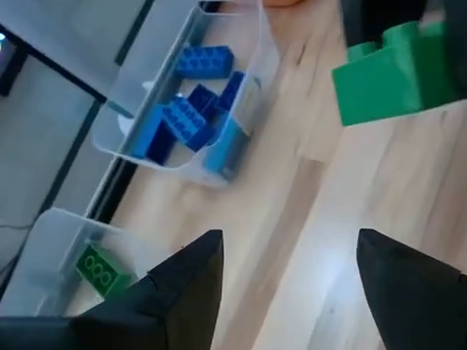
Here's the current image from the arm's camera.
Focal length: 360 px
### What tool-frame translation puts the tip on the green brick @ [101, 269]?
17.8 centimeters to the left, 15.9 centimeters down and 23.0 centimeters forward

